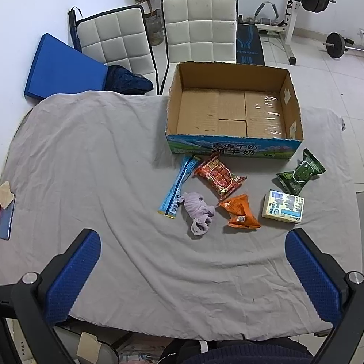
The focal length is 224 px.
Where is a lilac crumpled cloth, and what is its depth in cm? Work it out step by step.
Location: (198, 213)
Endpoints: (191, 192), (207, 231)
Size in the image = √((207 - 191)² + (231 - 192)²) = 42 px
Actual size ≈ 9.9 cm
Depth = focal length · actual size / size in the image = 224 · 9.9 / 42 = 52.8 cm
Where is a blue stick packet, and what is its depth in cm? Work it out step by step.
Location: (178, 185)
Endpoints: (165, 215), (192, 156)
Size in the image = √((192 - 165)² + (215 - 156)²) = 65 px
Actual size ≈ 16.3 cm
Depth = focal length · actual size / size in the image = 224 · 16.3 / 65 = 56.2 cm
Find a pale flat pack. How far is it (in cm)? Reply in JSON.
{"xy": [284, 207], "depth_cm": 47.8}
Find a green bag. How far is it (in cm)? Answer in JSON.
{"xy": [300, 171], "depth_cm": 51.9}
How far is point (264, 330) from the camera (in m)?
0.381
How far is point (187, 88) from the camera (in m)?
0.686
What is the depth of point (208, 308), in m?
0.419
